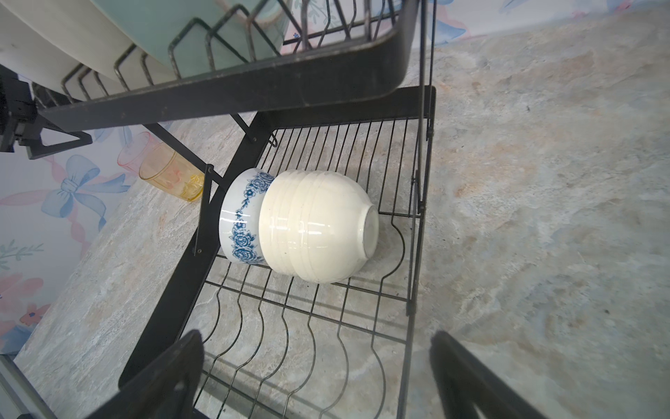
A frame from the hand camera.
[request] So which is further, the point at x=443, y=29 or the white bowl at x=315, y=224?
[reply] The point at x=443, y=29.
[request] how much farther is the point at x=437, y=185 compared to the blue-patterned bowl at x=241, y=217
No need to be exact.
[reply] 6 cm.
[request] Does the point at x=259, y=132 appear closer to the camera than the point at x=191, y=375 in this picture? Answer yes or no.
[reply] No.
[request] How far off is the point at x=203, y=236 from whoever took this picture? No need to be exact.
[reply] 33 cm.
